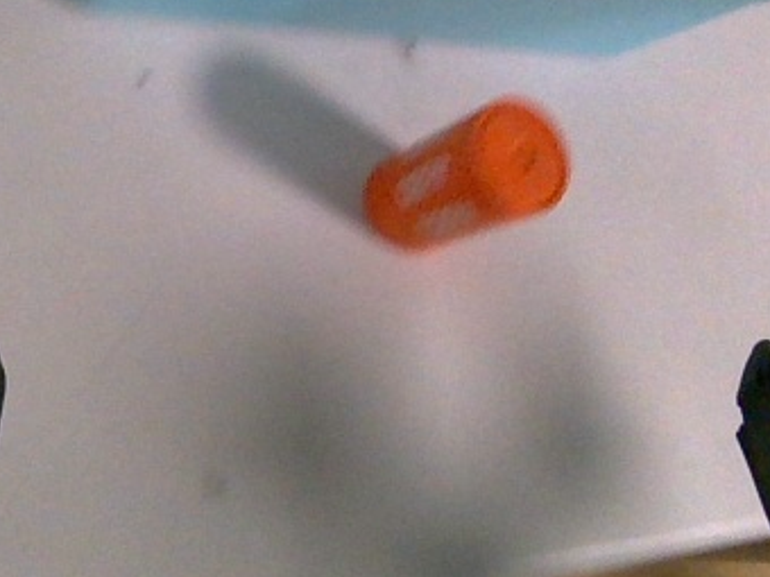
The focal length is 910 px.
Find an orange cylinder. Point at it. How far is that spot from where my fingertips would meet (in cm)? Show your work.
Where the fingertips would meet: at (350, 350), depth ≈ 10.2 cm
Orange cylinder: at (494, 168), depth ≈ 33.1 cm
Forward = object depth - fingertip depth = 33.1 - 10.2 = 22.9 cm
Right of the fingertips ≈ 7.3 cm
Down from the fingertips ≈ -1.8 cm
Distance = √(forward² + right² + down²) = √(22.9² + 7.3² + (-1.8)²) = 24.1 cm
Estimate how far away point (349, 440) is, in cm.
36.4
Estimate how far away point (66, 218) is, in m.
0.340
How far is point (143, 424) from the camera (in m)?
0.331
